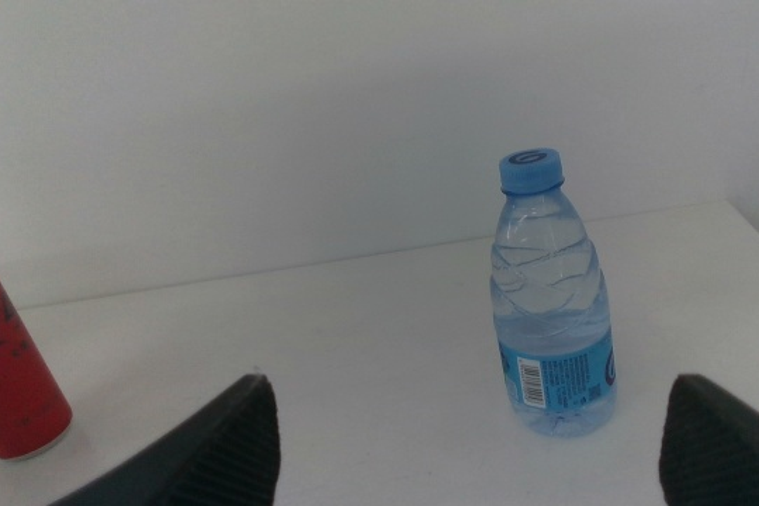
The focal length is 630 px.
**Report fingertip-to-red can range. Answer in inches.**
17.6 inches.

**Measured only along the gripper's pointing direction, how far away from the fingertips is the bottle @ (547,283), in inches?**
8.0 inches.

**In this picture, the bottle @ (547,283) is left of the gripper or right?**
Right.

